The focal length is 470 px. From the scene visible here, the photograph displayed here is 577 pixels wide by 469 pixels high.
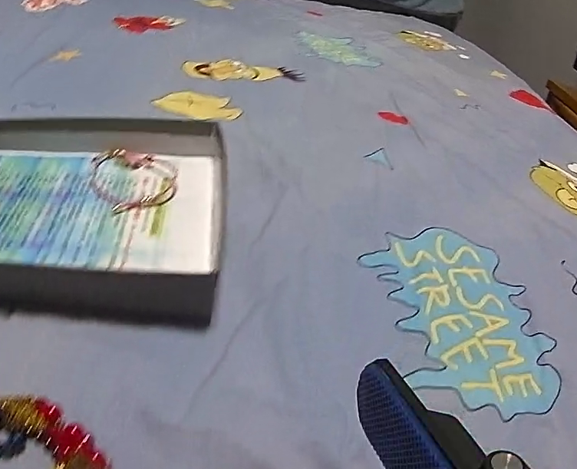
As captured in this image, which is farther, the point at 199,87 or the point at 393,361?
the point at 199,87

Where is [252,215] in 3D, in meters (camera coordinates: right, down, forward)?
(-0.027, -0.014, 0.351)

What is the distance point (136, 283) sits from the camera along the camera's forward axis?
237 millimetres

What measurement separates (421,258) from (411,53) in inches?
24.21

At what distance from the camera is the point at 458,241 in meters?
0.37

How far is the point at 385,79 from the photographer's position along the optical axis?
0.67 meters

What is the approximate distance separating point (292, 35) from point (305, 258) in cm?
59.5

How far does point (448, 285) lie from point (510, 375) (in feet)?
0.27

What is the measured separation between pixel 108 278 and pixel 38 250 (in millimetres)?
88

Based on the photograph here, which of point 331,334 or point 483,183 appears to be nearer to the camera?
point 331,334

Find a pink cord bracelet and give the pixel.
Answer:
(136, 180)

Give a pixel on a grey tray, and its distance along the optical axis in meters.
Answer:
(16, 285), 0.229 meters

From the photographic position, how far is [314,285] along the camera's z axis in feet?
1.00

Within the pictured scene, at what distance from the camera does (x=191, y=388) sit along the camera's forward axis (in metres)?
0.22

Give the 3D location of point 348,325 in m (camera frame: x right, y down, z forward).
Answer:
(0.038, 0.054, 0.283)

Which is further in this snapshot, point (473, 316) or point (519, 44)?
point (519, 44)

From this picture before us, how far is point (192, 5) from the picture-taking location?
0.91 m

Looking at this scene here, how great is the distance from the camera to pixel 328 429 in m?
0.22

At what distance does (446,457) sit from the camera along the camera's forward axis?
0.08 meters
